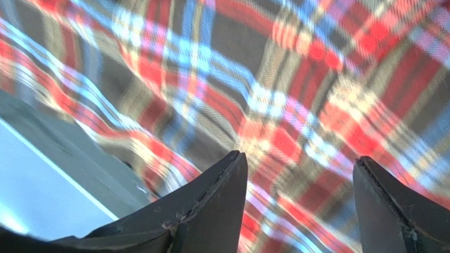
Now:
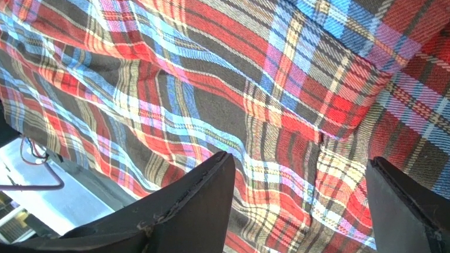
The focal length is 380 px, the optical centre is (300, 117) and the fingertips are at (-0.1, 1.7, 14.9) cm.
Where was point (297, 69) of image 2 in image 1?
out of view
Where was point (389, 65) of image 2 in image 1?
out of view
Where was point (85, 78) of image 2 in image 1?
out of view
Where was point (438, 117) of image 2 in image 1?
out of view
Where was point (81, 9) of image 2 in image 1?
out of view
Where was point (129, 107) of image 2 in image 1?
[132, 28]
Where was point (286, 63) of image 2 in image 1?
out of view
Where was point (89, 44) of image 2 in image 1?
out of view
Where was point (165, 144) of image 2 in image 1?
[160, 72]
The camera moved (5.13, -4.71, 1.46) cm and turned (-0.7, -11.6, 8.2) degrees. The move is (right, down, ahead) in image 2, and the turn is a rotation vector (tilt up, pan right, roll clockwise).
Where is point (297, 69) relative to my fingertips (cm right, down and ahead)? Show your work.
In image 1: out of view, so can't triangulate
Depth by eye: about 15.9 cm
Right of the camera = (x - centre x) * depth / focal length = (297 - 300) * 15.9 / 380 = -0.1 cm
Down from the camera = (y - centre y) * depth / focal length = (69 - 117) * 15.9 / 380 = -2.0 cm
Offset = (right, down, depth) - fingertips = (-0.1, -2.0, 15.9) - (-0.1, 1.7, 14.9) = (0.0, -3.7, 1.0) cm
Would closing now pinch that exact spot? no
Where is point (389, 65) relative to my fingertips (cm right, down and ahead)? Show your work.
In image 1: out of view, so can't triangulate
Depth by eye: about 13.2 cm
Right of the camera = (x - centre x) * depth / focal length = (389 - 300) * 13.2 / 380 = 3.1 cm
Down from the camera = (y - centre y) * depth / focal length = (65 - 117) * 13.2 / 380 = -1.8 cm
Offset = (right, down, depth) - fingertips = (3.1, -1.8, 13.2) - (-0.1, 1.7, 14.9) = (3.2, -3.5, -1.7) cm
Would closing now pinch that exact spot? no
